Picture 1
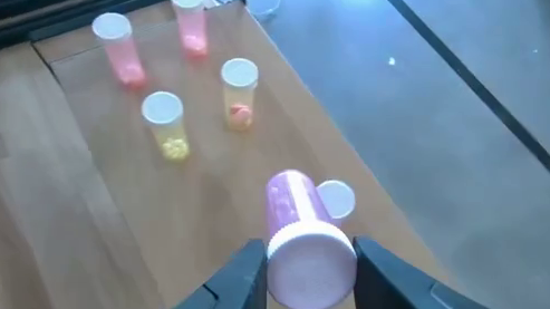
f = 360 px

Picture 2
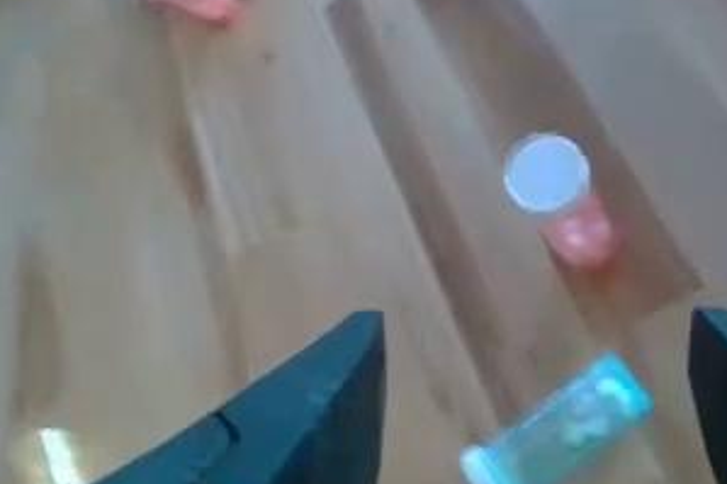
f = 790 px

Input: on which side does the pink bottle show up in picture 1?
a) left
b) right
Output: a
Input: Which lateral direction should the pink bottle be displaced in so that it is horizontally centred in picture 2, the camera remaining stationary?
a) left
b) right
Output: a
